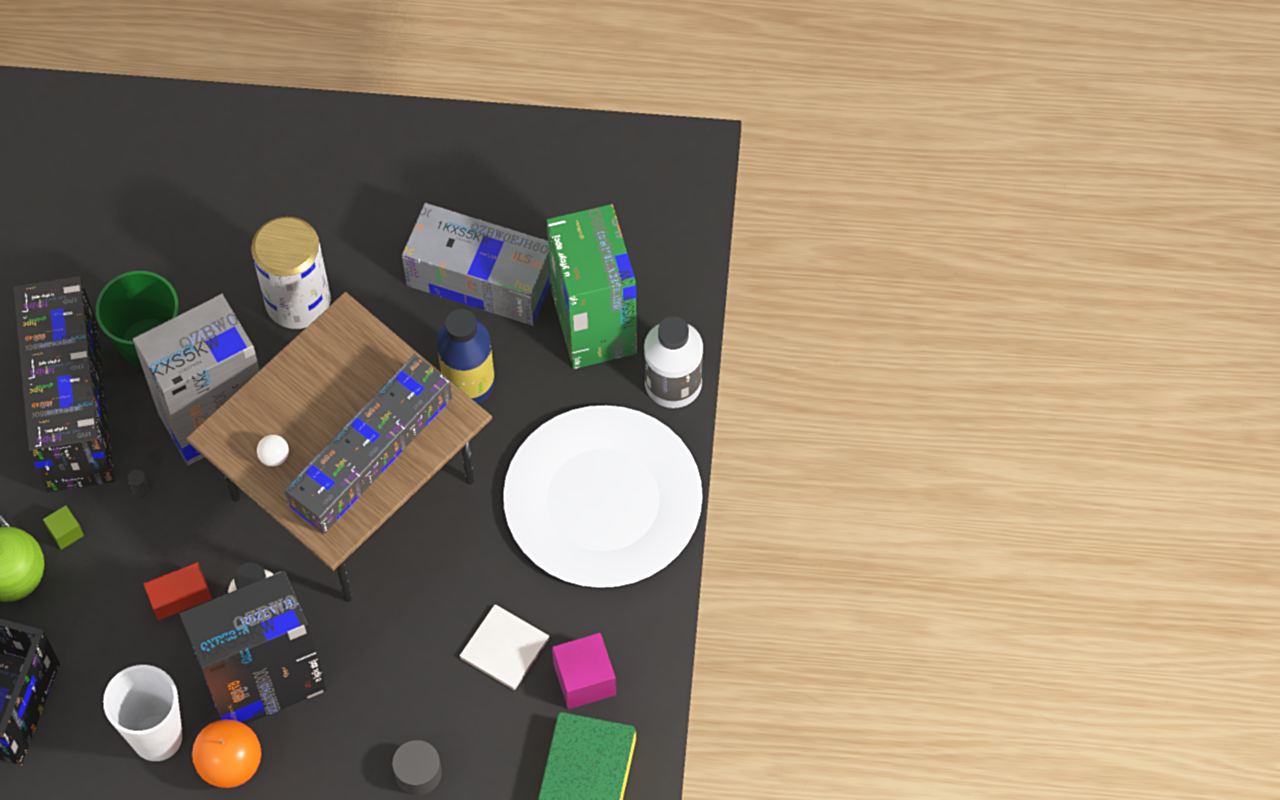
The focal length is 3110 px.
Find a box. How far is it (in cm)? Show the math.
Position in the image: (368, 443)
Edge pixels: (300, 515), (436, 371)
Size in the image = √((436 − 300)² + (515 − 371)²) = 198 px
Real size ≈ 18.7 cm
Depth = focal length × real size / size in the image = 3110 × 18.7 / 198 = 293.7 cm
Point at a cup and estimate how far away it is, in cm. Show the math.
Position in the image: (145, 711)
Edge pixels: (136, 666), (148, 759)
Size in the image = √((148 − 136)² + (759 − 666)²) = 94 px
Real size ≈ 9.2 cm
Depth = focal length × real size / size in the image = 3110 × 9.2 / 94 = 304.4 cm
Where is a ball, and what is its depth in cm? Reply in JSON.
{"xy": [272, 450], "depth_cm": 288.9}
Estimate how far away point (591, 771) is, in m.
2.901
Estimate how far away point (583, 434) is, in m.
3.074
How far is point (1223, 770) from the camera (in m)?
3.651
